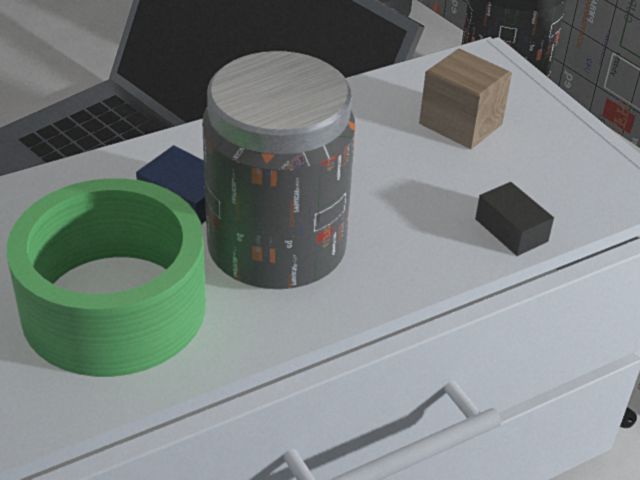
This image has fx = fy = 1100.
- Order the spot at (635, 390) and the jar near (278, 169) by distance to the camera: which is closest?
- The jar near (278, 169).
- How far into the scene is the block near (464, 98), counting from the camera?
- Roughly 26.2 inches.
- Depth to the spot at (173, 458), please.
- Roughly 20.9 inches.
- Is the spot at (422, 477) nearer the camera than the spot at (378, 61) is?
- Yes.
